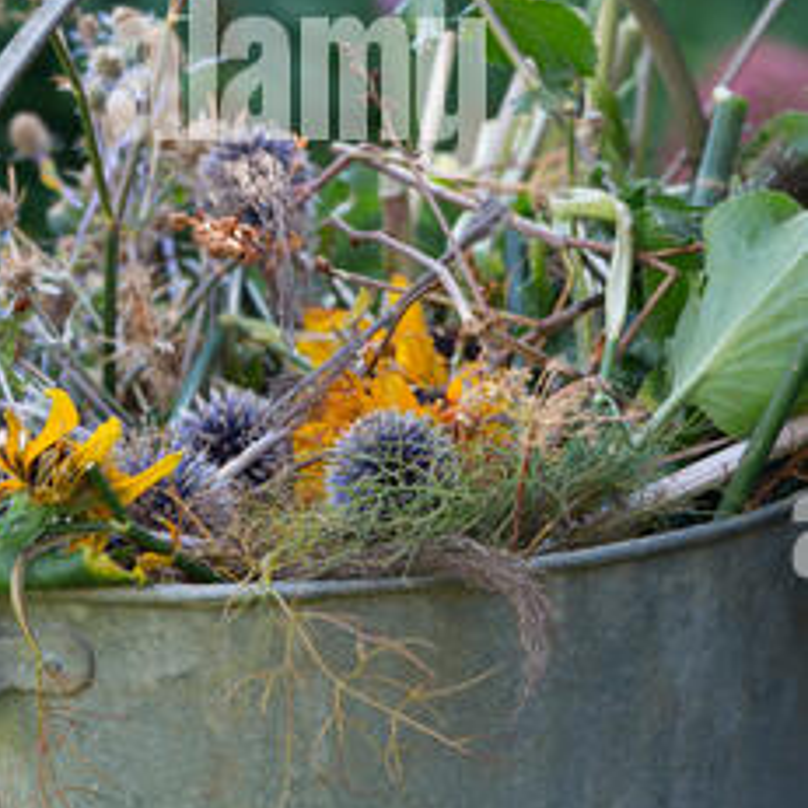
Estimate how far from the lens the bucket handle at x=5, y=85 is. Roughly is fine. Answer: approximately 89 cm
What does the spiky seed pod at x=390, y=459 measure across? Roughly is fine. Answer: approximately 4 cm
